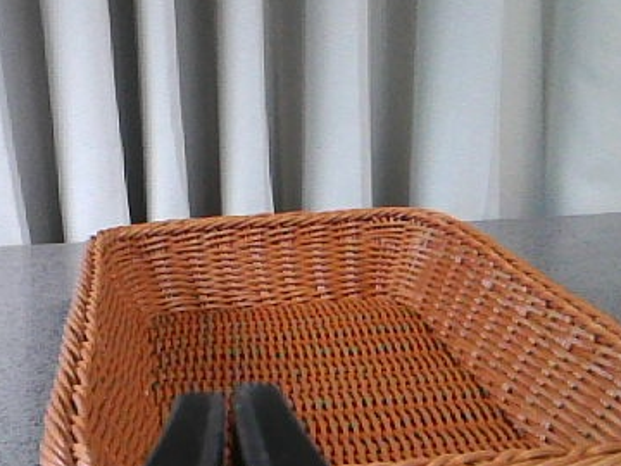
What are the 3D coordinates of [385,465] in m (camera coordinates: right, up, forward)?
(0.022, -0.070, 0.259)

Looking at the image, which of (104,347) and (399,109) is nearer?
(104,347)

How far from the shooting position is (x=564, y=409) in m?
0.381

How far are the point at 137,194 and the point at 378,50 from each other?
0.250 metres

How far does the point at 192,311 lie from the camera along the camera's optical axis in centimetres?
54.4

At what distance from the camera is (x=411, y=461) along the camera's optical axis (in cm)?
26.1

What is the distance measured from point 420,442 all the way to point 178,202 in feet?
1.362

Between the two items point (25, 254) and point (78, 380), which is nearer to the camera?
point (78, 380)

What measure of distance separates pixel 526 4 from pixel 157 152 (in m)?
0.340

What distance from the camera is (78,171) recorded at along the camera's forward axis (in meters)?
0.730

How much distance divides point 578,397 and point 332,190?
413 millimetres

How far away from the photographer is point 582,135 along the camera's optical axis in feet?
2.564

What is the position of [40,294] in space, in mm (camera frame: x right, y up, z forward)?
(-198, -45, 610)

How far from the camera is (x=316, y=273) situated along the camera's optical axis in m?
0.567

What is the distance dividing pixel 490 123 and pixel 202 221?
12.59 inches

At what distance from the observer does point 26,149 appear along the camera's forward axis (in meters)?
0.723

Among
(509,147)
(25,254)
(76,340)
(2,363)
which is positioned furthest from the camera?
(509,147)

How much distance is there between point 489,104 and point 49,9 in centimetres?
38.3

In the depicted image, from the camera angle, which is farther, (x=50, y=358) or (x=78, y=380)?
(x=50, y=358)

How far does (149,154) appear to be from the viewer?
736mm

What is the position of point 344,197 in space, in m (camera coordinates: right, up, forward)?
(0.030, 0.032, 0.763)

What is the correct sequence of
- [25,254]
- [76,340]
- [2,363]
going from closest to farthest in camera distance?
[76,340] → [2,363] → [25,254]

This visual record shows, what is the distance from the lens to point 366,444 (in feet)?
1.266
